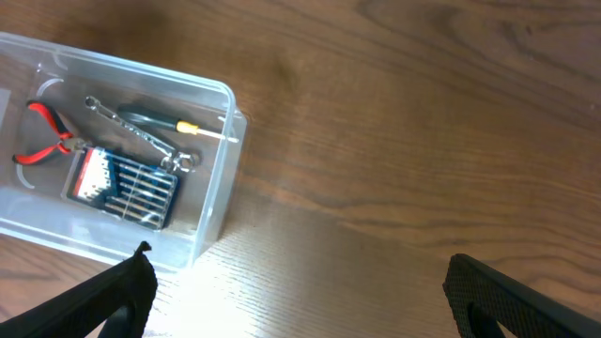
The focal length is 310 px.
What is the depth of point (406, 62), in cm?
36.2
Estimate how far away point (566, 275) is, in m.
0.335
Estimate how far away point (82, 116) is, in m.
0.391
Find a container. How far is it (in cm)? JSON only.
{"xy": [53, 73], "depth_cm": 39.8}
